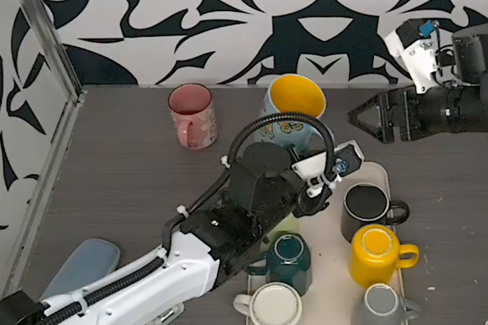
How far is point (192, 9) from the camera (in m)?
1.120
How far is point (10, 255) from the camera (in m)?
1.024
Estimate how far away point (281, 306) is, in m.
0.823
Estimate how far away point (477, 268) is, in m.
0.936
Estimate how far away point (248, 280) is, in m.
0.920
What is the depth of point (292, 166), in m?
0.720
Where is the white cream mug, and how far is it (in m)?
(273, 310), 0.819 m
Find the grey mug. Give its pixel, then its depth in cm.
(377, 316), 79.1 cm
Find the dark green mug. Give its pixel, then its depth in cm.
(288, 259), 83.8 cm
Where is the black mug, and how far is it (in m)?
(366, 205), 0.924 m
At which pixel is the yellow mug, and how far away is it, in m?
(378, 255), 0.859 m
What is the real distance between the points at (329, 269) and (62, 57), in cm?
76.3
